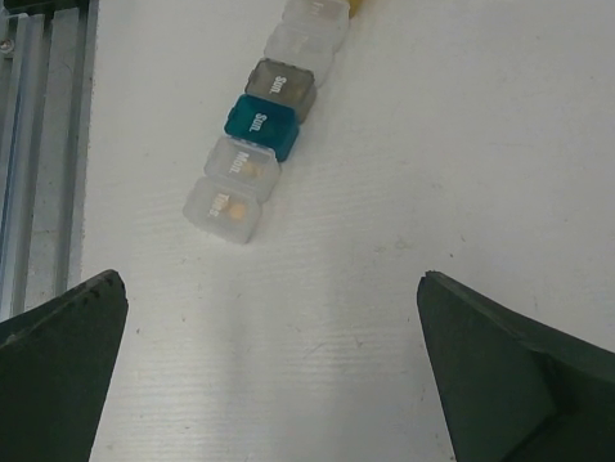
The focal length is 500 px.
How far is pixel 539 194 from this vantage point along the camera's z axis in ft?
0.96

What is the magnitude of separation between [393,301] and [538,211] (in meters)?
0.10

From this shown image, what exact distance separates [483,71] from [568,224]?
0.355 feet

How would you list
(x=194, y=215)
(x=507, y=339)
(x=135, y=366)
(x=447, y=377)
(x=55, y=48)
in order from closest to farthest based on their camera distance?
(x=507, y=339)
(x=447, y=377)
(x=135, y=366)
(x=194, y=215)
(x=55, y=48)

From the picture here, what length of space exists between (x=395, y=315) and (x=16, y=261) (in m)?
0.25

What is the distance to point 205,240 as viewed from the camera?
0.31 m

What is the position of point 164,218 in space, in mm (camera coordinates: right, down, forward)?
(-92, -8, 315)

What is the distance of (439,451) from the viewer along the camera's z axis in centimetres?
26.1

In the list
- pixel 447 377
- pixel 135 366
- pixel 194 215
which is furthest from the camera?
pixel 194 215

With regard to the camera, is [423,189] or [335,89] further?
[335,89]

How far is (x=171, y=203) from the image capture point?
12.50 inches

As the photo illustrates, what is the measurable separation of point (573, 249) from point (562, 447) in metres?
0.23

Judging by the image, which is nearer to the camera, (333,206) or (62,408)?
(62,408)

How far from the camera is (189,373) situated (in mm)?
286

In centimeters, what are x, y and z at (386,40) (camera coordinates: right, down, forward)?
(5.2, -12.7, 33.5)

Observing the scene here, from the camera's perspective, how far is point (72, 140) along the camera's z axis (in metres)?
0.34

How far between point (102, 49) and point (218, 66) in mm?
93

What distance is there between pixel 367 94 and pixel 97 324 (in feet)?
0.81

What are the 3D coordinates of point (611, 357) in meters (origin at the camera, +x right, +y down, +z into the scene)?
(0.053, 0.022, 0.090)

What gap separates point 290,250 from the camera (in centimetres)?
30.0

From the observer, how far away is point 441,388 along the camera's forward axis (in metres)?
0.13

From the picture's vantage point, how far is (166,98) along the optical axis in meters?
0.34

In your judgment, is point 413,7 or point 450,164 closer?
point 450,164
